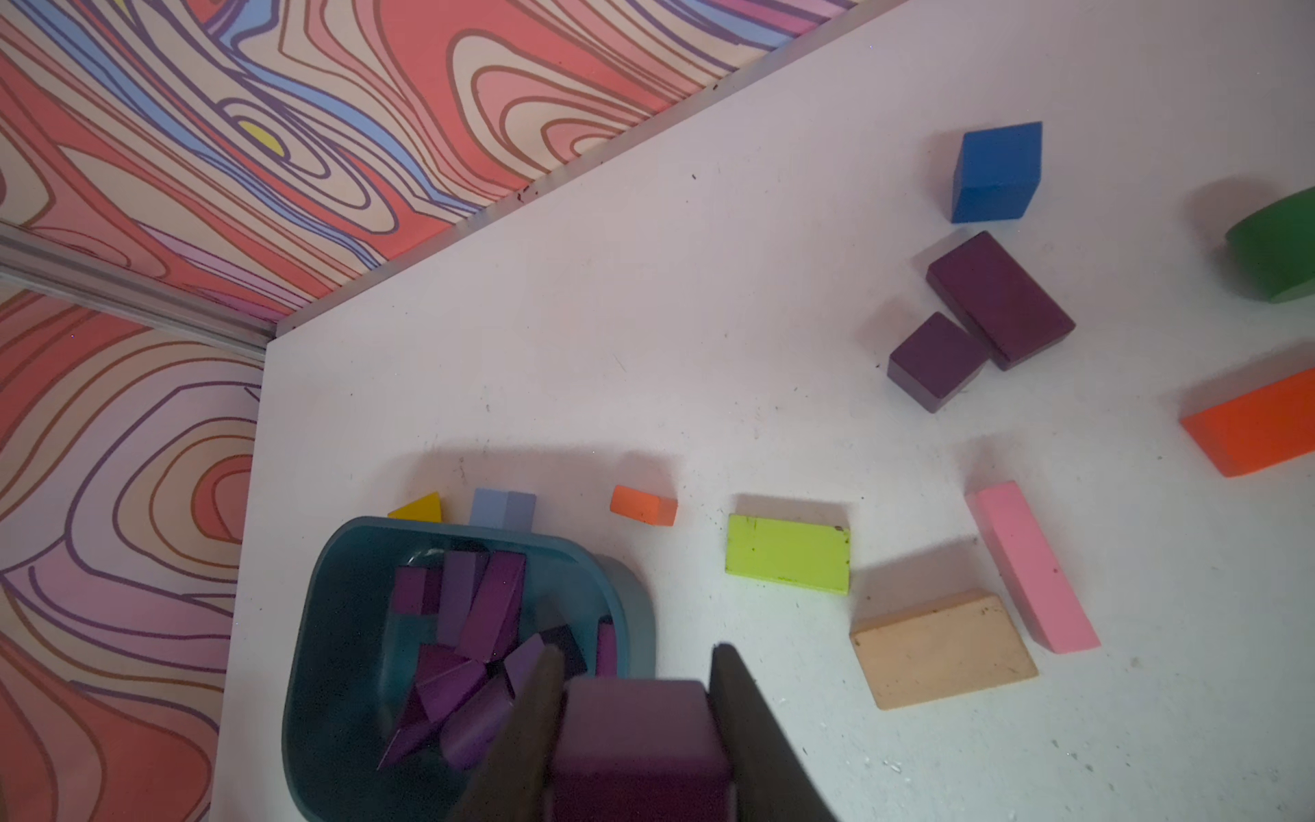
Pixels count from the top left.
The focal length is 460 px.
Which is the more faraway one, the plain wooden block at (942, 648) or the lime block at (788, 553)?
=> The lime block is deeper.
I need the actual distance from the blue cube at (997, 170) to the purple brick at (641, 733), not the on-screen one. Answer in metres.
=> 0.276 metres or so.
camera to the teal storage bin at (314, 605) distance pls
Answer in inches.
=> Close to 12.5 inches.
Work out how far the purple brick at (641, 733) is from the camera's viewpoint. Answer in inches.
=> Approximately 2.9 inches.
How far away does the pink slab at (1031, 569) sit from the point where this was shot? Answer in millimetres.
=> Somewhere near 185 millimetres.
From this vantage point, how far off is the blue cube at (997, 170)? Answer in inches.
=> It's about 8.7 inches away.
